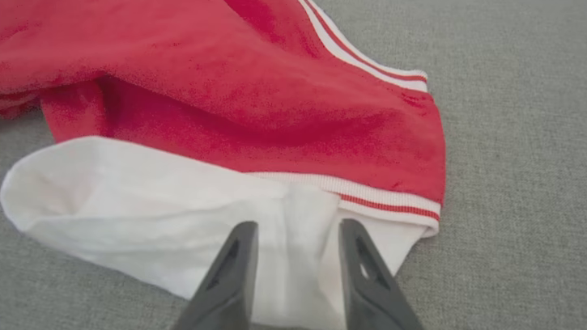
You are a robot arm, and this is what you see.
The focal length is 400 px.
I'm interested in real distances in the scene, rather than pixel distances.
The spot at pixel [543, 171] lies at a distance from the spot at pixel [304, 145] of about 11.2 cm.
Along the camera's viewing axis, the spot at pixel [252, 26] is 25.1 cm out.
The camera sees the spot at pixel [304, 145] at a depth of 19.7 cm.
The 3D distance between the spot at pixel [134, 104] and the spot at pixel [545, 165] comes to 21.0 cm.
